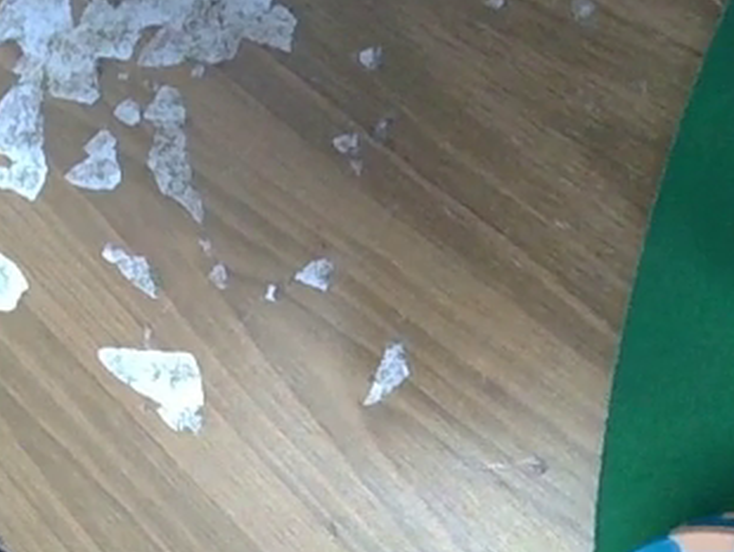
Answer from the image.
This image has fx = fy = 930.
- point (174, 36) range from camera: 7.9 inches
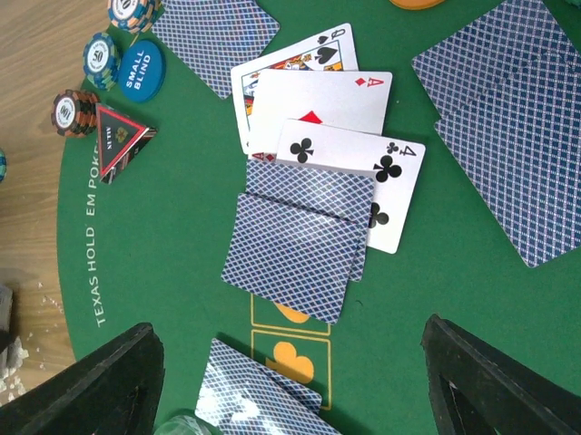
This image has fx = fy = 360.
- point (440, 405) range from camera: 3.4 inches
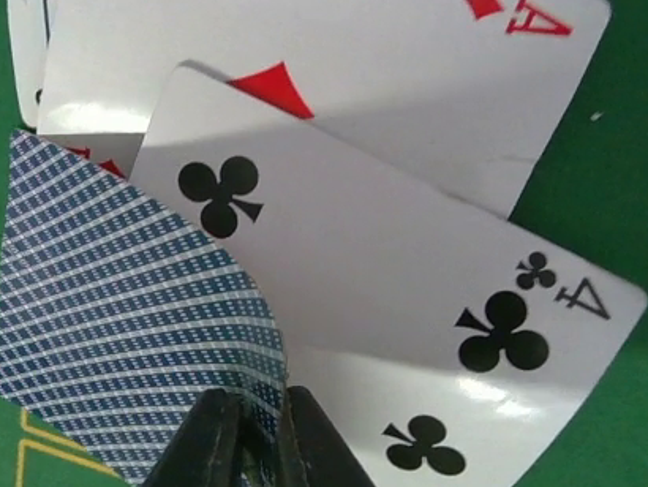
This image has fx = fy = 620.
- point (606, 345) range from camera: 4.2 inches
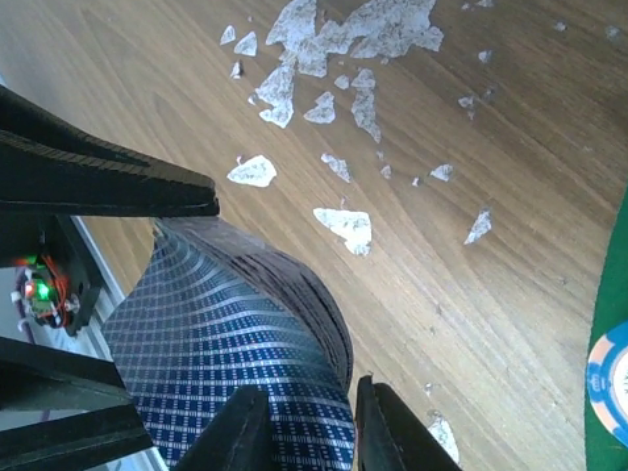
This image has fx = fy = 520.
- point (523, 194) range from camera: 6.7 inches
